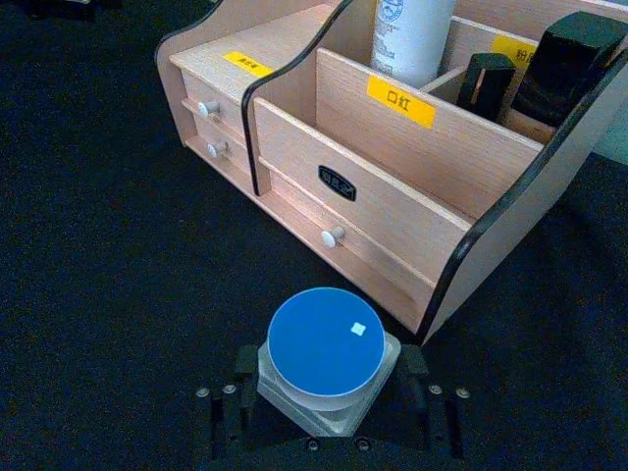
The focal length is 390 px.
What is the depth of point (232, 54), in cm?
30.5
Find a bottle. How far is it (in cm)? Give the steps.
Location: (410, 26)
Edges: (373, 35), (444, 45)
Size in the image = √((444 - 373)² + (45 - 35)²) = 72 px
Actual size ≈ 4.3 cm
Depth = focal length · actual size / size in the image = 390 · 4.3 / 72 = 23.3 cm
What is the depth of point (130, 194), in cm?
32.0
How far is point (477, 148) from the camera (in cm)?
20.9
